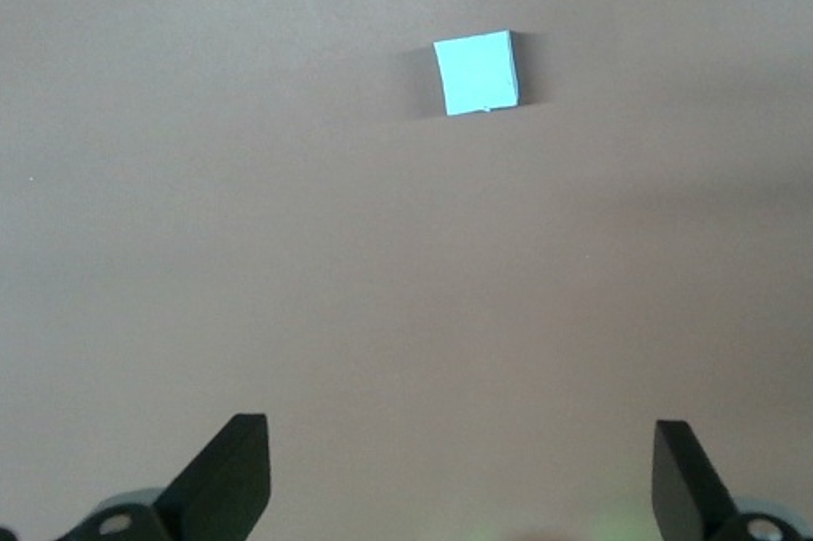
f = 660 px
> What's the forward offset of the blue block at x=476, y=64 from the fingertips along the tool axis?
Estimated 0.396 m.
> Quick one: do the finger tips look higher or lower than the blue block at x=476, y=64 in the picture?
The finger tips are lower in the picture.
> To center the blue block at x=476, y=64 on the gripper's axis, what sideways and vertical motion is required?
Move 0.012 m to the left and 0.150 m up.
